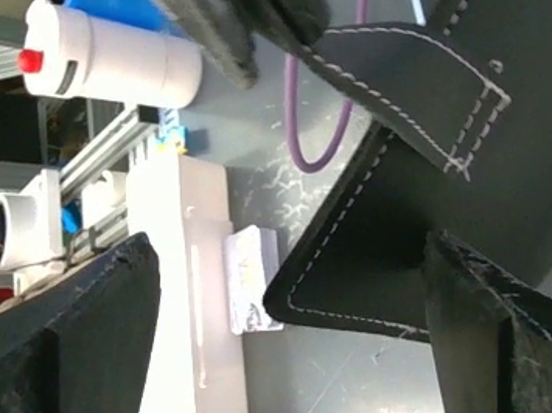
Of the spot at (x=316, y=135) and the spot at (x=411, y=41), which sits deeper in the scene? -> the spot at (x=316, y=135)
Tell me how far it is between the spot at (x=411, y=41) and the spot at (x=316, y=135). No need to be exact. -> 17 inches
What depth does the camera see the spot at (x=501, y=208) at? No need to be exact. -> 6 inches
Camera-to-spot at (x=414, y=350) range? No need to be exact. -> 18 inches
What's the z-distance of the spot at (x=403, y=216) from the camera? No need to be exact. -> 5 inches
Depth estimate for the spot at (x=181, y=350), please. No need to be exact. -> 23 inches
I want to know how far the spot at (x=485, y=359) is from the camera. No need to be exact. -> 4 inches
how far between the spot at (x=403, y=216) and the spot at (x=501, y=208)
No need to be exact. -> 1 inch
